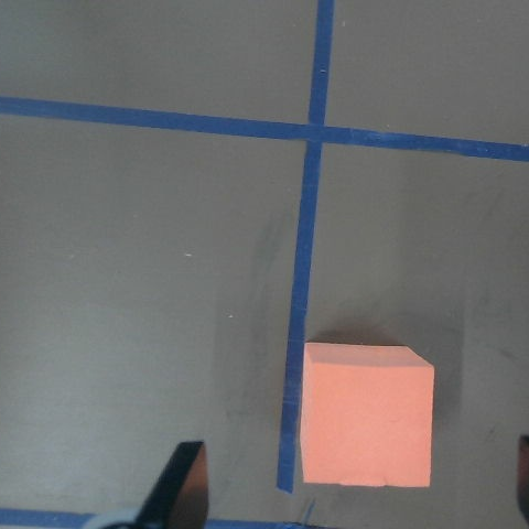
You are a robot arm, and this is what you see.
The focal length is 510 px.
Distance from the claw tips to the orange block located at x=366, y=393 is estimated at 3.4in.
